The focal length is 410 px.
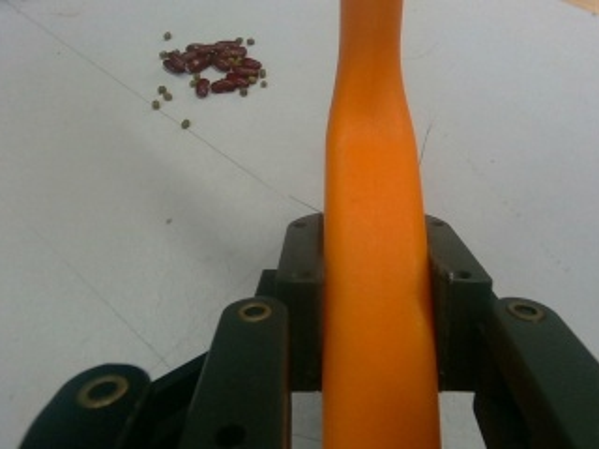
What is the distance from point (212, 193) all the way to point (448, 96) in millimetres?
160

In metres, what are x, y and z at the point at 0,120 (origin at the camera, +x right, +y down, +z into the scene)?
(-0.168, -0.059, 0.242)

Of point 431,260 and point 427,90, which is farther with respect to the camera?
point 427,90

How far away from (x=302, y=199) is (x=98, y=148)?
0.382 ft

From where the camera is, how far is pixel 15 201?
0.211 metres

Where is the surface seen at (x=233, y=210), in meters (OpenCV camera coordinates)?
(-0.033, -0.007, 0.207)

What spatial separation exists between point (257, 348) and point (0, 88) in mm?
278

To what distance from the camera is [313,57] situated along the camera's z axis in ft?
0.903

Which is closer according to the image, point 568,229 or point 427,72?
point 568,229

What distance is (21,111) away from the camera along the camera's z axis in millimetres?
246

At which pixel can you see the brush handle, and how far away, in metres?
[373,232], 0.088 metres

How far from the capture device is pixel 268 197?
211 mm

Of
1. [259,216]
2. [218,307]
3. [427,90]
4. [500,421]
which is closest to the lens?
[500,421]

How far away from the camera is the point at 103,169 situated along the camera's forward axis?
0.728 ft

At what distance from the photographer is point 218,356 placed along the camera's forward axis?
0.061 meters

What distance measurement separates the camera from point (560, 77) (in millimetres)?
265

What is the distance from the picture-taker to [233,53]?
271mm

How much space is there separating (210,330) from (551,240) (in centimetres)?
17.0
